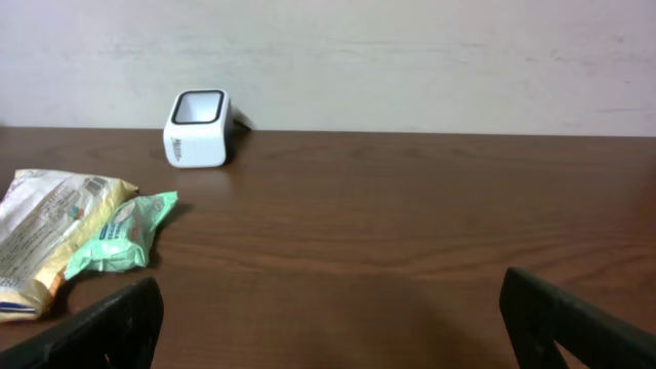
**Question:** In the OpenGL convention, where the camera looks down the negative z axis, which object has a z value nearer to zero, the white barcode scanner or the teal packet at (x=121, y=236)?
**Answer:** the teal packet

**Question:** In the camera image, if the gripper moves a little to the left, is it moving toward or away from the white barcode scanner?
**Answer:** toward

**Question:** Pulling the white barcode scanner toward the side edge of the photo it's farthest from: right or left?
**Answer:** right

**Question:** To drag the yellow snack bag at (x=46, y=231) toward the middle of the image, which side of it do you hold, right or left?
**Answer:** right

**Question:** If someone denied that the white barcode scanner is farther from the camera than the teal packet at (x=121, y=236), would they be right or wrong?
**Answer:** wrong

